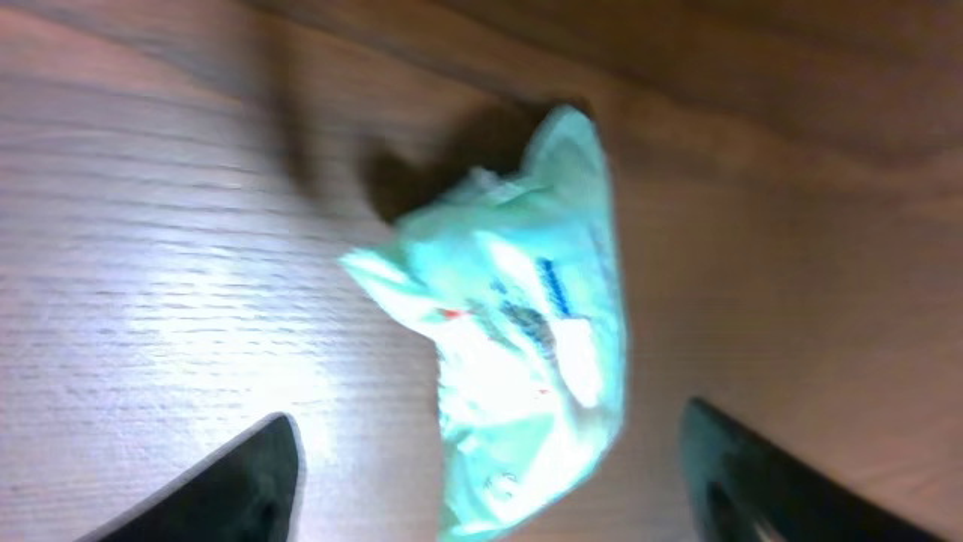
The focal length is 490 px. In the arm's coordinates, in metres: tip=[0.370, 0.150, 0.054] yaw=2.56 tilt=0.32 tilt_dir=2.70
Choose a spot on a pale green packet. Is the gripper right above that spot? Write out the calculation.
Pale green packet: pixel (492, 276)
Spot straight below the gripper: (413, 309)
Error right in the picture ≈ 0.013 m
Error up in the picture ≈ 0.023 m
Picture right, in the arm's axes = (cos(yaw), sin(yaw)) = (cos(2.56), sin(2.56)) = (-0.836, 0.549)
Picture up, in the arm's axes = (-sin(yaw), cos(yaw)) = (-0.549, -0.836)
Move = error right × picture right + error up × picture up = 0.013 × (-0.836, 0.549) + 0.023 × (-0.549, -0.836) = (-0.023, -0.012) m
Goal = tip + move = (0.370, 0.150) + (-0.023, -0.012) = (0.347, 0.138) m
Length of the move = √((-0.023)² + (-0.012)²) = 0.026 m
Lined up (within 0.02 m)? 0.026 ≥ 0.02, so no
